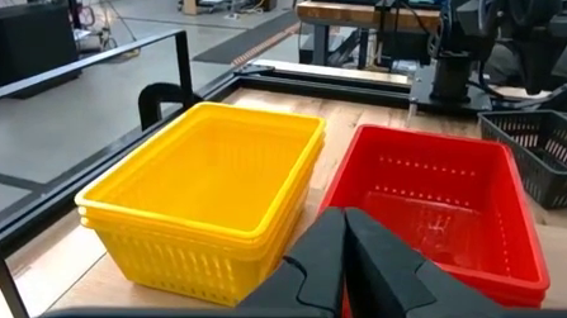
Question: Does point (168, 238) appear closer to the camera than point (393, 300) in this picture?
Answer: No

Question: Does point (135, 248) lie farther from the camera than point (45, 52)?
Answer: No

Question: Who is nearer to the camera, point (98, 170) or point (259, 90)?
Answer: Point (98, 170)

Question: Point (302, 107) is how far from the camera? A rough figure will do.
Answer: 0.68 meters

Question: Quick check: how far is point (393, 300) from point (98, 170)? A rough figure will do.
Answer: 0.47 meters

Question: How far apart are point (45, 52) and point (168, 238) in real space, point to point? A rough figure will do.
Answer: 3.46 meters

